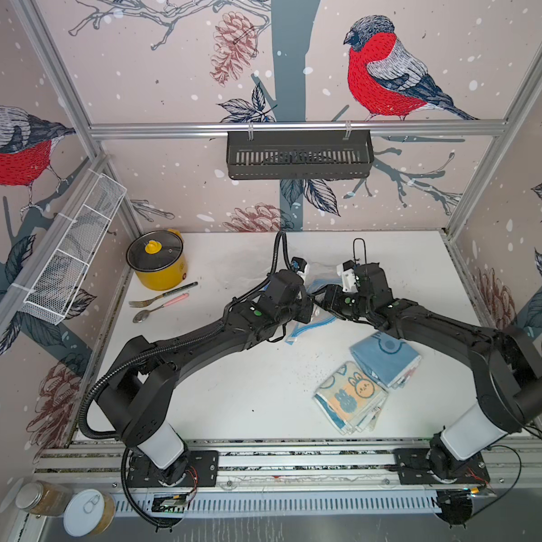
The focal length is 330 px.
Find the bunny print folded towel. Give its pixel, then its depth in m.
(346, 384), 0.850 m
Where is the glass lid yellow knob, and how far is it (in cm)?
(156, 250), 100.4 cm
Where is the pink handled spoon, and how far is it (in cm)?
(143, 314), 101.5 cm
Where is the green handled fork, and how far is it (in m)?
(134, 304), 1.029 m
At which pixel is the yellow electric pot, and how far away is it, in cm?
(157, 259), 100.0 cm
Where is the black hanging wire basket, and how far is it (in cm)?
(249, 157), 94.8 cm
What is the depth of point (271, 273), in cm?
65.9
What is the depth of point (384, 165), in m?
1.07
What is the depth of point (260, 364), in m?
0.91
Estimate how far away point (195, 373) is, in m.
0.53
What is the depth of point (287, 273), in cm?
67.9
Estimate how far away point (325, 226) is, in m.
1.25
